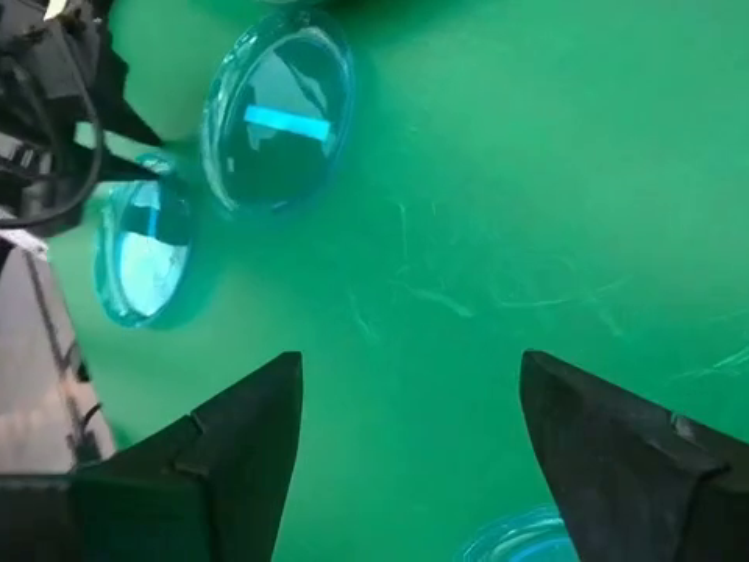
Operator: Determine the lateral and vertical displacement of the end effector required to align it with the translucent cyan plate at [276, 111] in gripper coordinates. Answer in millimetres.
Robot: Left: 72 mm and up: 44 mm
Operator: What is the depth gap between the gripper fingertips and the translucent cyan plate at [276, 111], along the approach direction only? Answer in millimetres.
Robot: 295 mm
